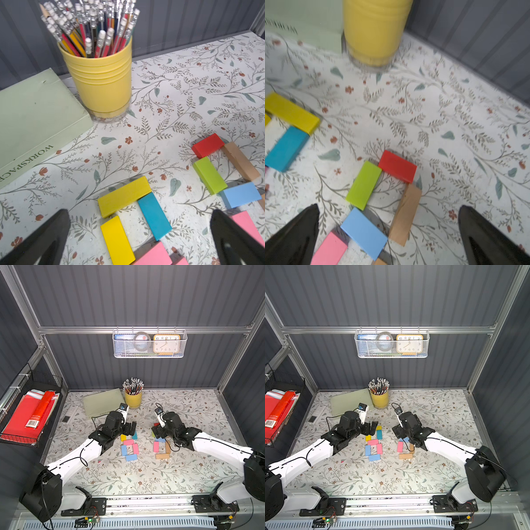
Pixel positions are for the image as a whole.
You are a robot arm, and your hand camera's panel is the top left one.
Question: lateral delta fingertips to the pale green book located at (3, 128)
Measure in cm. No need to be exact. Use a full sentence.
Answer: The left/right gap between the gripper fingers and the pale green book located at (3, 128) measures 26cm left.

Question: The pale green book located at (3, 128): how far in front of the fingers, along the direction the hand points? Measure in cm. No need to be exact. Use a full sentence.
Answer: The axial distance from the jaws to the pale green book located at (3, 128) is 19cm.

